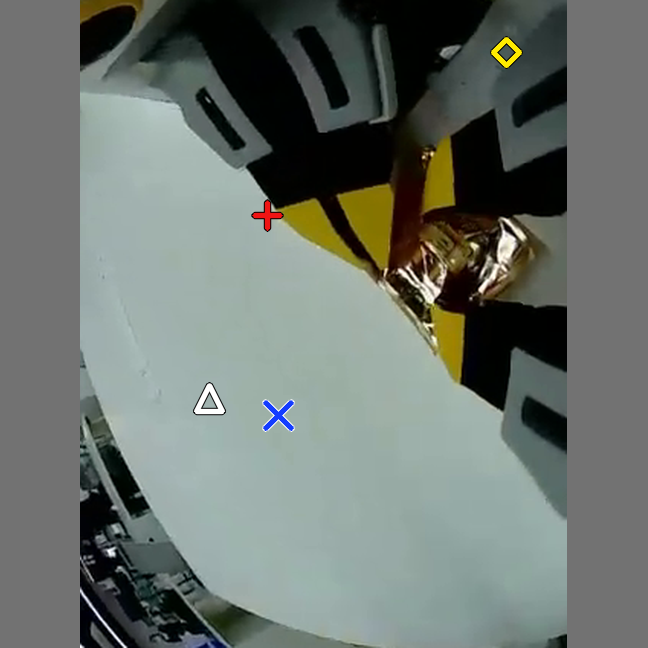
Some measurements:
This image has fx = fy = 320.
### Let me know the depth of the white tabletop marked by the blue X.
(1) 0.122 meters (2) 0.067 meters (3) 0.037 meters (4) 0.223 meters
4

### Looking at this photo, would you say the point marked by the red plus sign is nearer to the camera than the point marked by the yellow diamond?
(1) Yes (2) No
2

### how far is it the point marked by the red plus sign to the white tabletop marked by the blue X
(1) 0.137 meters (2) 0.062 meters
1

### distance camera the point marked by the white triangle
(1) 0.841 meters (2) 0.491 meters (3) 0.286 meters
3

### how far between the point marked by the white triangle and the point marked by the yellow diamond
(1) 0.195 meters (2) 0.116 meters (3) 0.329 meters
3

